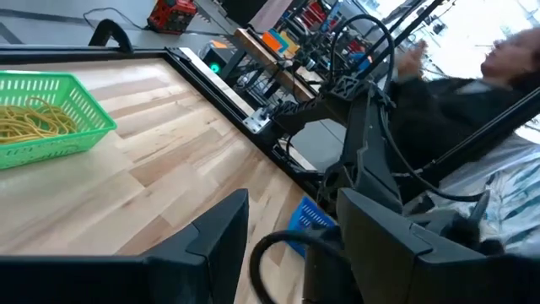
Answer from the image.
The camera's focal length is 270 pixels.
How far ahead of your fingertips is the green basket at [55, 87], counting only the way the gripper faces?
(A) 12.7 centimetres
(B) 30.5 centimetres
(C) 19.6 centimetres
(D) 8.2 centimetres

B

sideways + vertical offset from gripper axis to the green basket at [55, 87]
(A) right: 32.6 centimetres, then up: 1.3 centimetres
(B) left: 32.6 centimetres, then up: 1.3 centimetres

B

